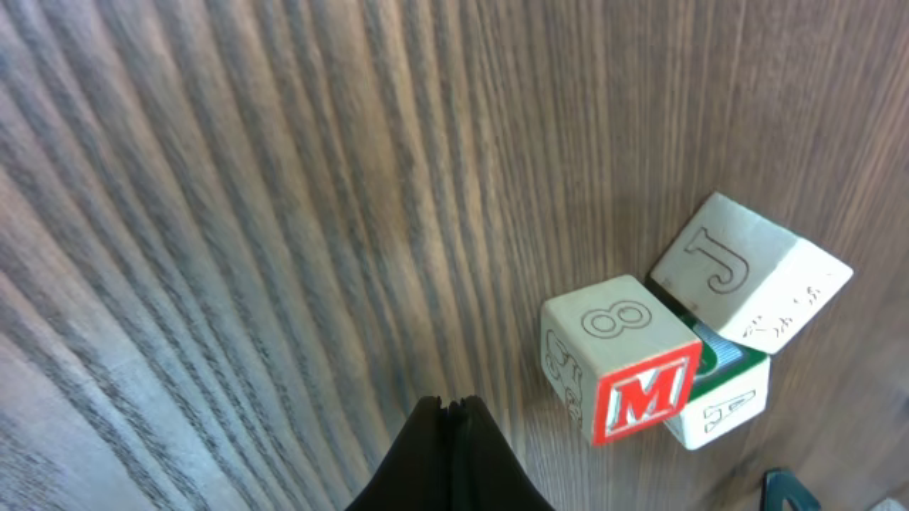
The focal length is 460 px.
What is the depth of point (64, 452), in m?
0.108
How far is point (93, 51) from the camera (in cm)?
7.1
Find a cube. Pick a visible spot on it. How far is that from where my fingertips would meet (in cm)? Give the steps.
Where the fingertips would meet: pixel (450, 420), depth ≈ 9.5 cm
Cube: pixel (619, 349), depth ≈ 11.3 cm
Forward = object depth - fingertip depth = 11.3 - 9.5 = 1.8 cm
Right of the fingertips ≈ 4.2 cm
Down from the fingertips ≈ -1.1 cm
Straight-line distance = √(forward² + right² + down²) = √(1.8² + 4.2² + (-1.1)²) = 4.7 cm
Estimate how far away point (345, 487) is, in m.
0.150
